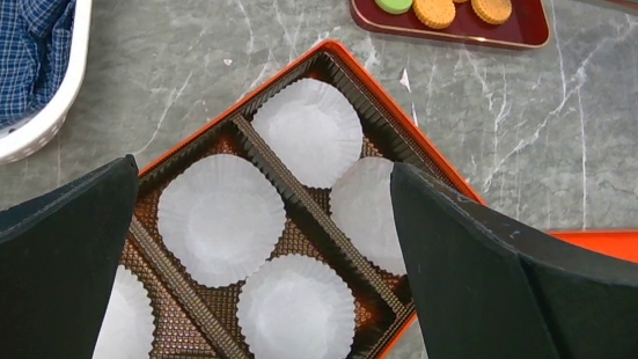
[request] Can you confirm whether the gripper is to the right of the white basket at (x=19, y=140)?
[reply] yes
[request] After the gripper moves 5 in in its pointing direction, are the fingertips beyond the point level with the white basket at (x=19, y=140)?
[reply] yes
